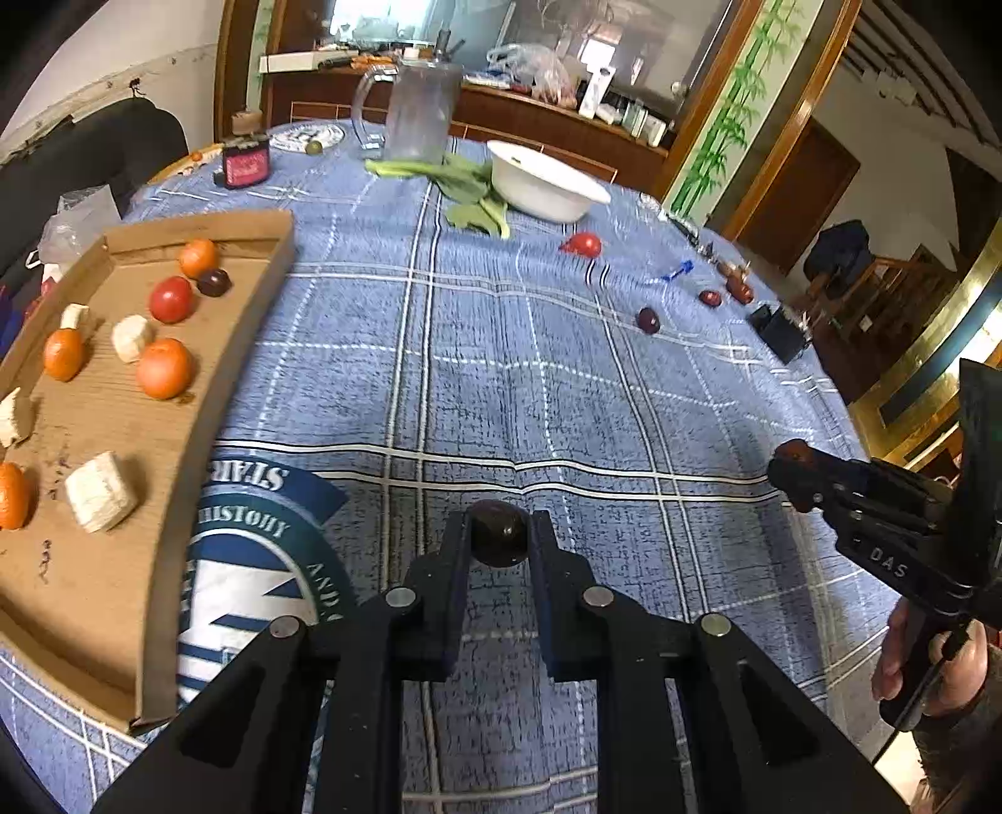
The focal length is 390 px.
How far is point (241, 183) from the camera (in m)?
0.29
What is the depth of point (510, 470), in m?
0.19
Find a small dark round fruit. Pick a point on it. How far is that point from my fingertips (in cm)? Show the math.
Where the fingertips would meet: pixel (498, 520), depth: about 13.1 cm
Small dark round fruit: pixel (499, 533), depth: about 12.1 cm
Forward = object depth - fingertip depth = 12.1 - 13.1 = -1.0 cm
Right of the fingertips: about 0.0 cm
Down from the fingertips: about 0.2 cm
Distance = sqrt(forward^2 + right^2 + down^2) = sqrt((-1.0)^2 + 0.0^2 + 0.2^2) = 1.0 cm
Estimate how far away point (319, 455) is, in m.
0.17
